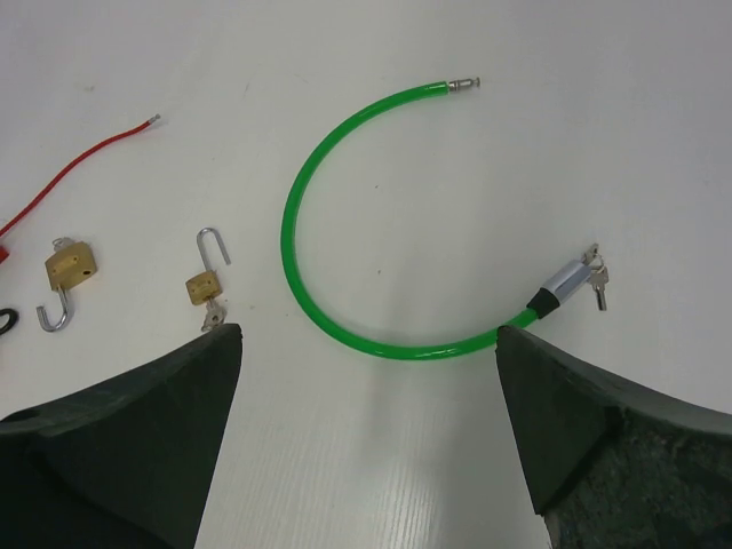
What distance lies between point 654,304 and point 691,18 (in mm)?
328

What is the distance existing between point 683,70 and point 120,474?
0.57m

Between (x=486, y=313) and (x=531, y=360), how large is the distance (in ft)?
0.94

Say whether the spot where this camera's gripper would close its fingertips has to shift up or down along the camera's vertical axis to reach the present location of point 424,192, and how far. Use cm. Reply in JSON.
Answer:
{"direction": "up", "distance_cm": 10.6}

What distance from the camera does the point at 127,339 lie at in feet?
1.48

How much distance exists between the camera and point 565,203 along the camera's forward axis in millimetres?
420

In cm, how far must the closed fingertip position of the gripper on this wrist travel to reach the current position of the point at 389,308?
26.5

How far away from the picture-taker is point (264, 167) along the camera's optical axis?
499mm

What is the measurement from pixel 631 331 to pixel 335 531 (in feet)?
0.96

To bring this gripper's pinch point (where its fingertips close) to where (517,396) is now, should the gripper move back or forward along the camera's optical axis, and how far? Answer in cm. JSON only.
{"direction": "back", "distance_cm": 2.0}

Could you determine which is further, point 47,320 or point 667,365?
point 47,320

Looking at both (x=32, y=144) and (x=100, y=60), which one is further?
(x=100, y=60)

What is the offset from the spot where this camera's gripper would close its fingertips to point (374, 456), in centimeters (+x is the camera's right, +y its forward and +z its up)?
(0.4, 22.1, -12.8)

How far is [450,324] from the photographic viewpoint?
398 millimetres

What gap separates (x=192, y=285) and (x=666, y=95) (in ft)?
1.67

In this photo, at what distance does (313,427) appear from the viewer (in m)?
0.39

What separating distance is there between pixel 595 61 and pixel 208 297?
473mm

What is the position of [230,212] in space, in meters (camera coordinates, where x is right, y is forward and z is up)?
(-0.151, 0.485, 0.073)

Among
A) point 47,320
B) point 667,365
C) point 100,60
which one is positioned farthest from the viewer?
point 100,60

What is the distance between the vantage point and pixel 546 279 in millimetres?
397

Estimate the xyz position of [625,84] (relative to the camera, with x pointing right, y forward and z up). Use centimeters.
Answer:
(26.2, 45.5, 20.1)

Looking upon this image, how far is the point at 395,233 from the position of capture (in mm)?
440

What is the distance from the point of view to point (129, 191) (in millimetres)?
522

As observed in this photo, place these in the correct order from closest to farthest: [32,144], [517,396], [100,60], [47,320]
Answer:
[517,396]
[47,320]
[32,144]
[100,60]

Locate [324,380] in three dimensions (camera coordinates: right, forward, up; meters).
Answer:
(-0.041, 0.401, -0.090)

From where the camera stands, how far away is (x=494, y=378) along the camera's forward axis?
0.38m
